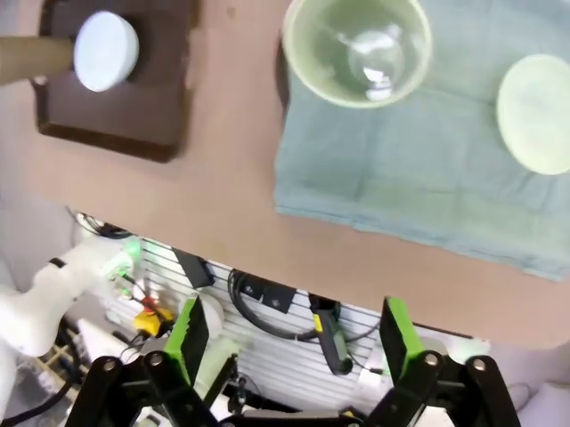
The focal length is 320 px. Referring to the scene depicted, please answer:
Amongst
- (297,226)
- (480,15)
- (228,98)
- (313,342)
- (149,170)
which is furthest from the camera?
(313,342)

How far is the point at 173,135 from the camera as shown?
1.382 feet

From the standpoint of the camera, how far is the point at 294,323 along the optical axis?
67.6 cm

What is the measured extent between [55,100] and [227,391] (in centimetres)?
81.8

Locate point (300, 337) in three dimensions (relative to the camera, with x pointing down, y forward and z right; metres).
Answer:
(0.258, 0.678, 0.024)

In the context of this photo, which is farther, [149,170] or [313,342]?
[313,342]

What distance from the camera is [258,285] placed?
0.647 m

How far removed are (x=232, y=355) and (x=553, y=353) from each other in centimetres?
175.2

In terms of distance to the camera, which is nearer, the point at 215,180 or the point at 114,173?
the point at 215,180

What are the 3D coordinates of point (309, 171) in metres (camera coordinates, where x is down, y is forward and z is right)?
(-0.055, 0.359, 0.022)

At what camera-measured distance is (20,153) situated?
1.917 ft

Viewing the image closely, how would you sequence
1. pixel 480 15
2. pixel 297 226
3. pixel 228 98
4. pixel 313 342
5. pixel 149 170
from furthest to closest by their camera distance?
pixel 313 342
pixel 149 170
pixel 297 226
pixel 228 98
pixel 480 15

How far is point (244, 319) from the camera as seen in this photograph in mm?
720

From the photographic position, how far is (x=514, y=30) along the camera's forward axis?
23.5 centimetres

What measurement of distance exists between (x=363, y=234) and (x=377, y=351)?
0.359 meters

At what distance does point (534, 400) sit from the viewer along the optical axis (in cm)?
131.3

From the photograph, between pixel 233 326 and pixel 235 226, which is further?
pixel 233 326

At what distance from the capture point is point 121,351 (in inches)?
34.49

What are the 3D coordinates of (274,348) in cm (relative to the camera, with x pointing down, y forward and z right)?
(30.5, 72.8, -3.5)

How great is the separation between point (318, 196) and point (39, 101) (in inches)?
22.72

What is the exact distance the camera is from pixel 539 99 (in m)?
0.252

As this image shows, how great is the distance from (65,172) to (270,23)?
1.629ft

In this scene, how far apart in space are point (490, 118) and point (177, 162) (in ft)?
1.322
